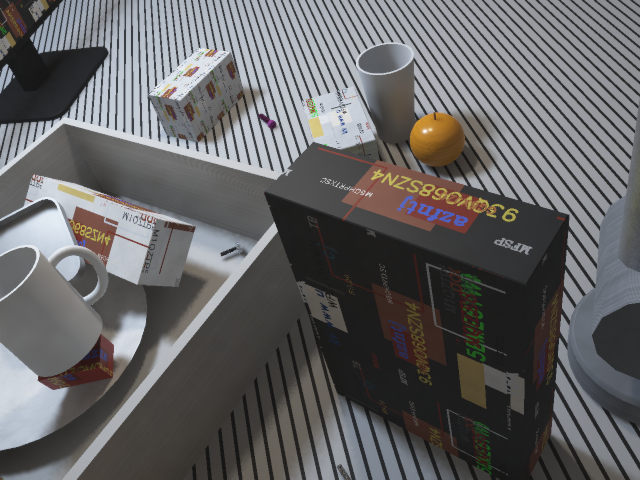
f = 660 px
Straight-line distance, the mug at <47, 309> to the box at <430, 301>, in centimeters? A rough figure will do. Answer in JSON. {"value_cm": 36}
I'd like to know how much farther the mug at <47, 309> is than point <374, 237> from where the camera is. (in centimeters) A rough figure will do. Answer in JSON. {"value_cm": 19}
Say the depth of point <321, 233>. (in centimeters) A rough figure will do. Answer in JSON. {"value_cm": 43}
